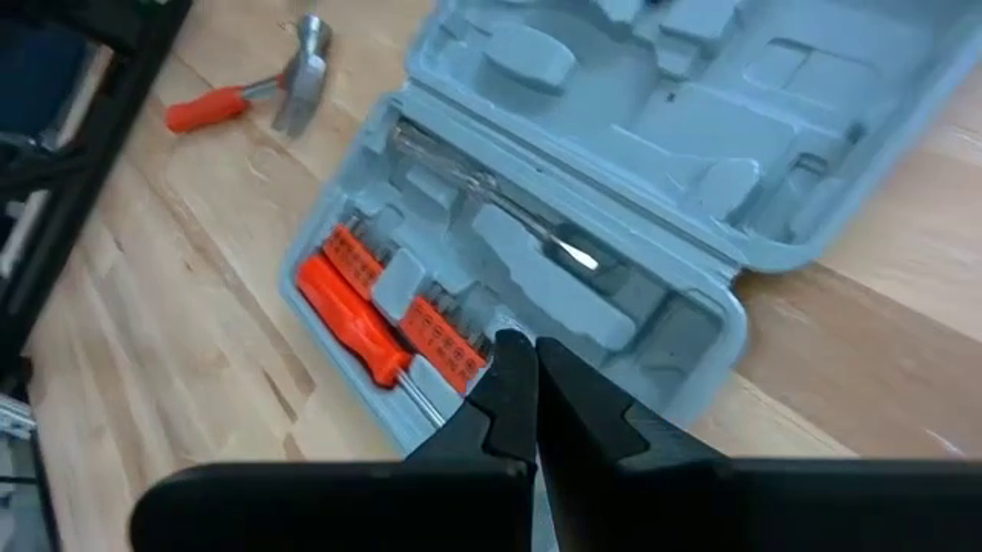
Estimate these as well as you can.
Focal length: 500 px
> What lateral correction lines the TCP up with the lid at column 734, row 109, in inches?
Right: 3.0 in.
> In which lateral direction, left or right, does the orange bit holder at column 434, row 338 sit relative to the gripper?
Left.
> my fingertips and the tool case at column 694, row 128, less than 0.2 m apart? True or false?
True.
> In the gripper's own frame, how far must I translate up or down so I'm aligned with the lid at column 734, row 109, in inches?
Up: 1.9 in.
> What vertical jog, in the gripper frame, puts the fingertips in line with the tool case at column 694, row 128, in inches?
Up: 1.7 in.
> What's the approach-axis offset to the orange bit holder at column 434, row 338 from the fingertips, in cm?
9.6 cm.
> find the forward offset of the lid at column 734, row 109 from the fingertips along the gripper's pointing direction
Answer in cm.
9.4 cm.
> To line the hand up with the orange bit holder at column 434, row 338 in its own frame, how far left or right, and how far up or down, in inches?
Left: 1.4 in / down: 1.7 in.
